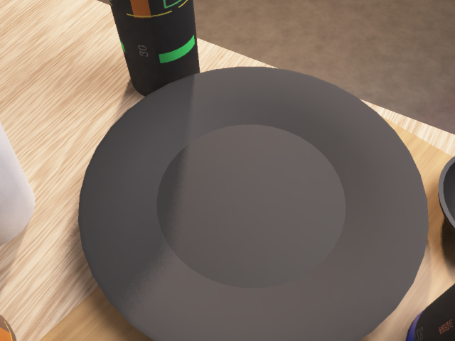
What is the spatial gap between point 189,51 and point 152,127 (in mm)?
67

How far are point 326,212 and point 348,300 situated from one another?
0.208ft

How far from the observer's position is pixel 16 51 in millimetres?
402

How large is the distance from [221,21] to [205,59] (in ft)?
4.806

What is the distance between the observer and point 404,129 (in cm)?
33.7

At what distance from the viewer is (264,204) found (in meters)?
0.298

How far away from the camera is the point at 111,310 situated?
26.3 cm

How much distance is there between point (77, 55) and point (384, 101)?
130.4cm

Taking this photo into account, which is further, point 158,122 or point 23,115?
point 23,115

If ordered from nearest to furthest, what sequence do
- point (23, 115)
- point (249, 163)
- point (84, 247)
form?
point (84, 247) < point (249, 163) < point (23, 115)

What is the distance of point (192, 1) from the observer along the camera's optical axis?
1.039 ft

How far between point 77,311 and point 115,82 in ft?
0.645

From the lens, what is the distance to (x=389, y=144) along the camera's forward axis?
30.7 cm

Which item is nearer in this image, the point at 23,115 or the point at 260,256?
the point at 260,256

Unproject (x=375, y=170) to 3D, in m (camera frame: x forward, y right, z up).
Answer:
(0.302, 0.102, 0.000)

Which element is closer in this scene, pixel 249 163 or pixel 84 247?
pixel 84 247

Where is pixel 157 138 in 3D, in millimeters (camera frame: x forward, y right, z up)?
(324, -52, 24)

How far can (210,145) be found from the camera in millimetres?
327

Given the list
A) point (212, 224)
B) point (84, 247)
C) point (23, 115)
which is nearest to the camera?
point (84, 247)

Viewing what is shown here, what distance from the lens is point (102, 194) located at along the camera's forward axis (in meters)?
0.291

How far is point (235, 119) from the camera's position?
0.339 metres

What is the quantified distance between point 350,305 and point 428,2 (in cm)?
190.2

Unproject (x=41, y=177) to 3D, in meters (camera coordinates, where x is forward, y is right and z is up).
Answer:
(0.322, -0.137, -0.006)
